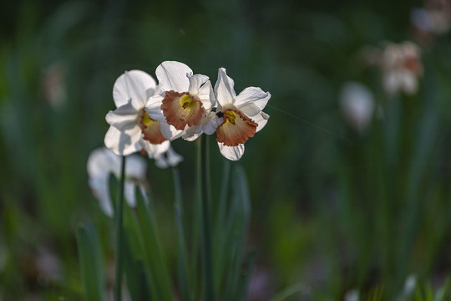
<question>Can I get the width of the white petal at 133,89? A rough figure will do.</question>
<answer>4 cm</answer>
<question>Estimate the real-world distance between the white petal at 133,89 and the white daffodil at 237,115.
(1) 20 cm
(2) 11 cm</question>
<answer>(2)</answer>
<question>Decide: the white daffodil at 237,115 or the flower cluster at 181,111, larger in actual size.
(1) the white daffodil
(2) the flower cluster</question>
<answer>(2)</answer>
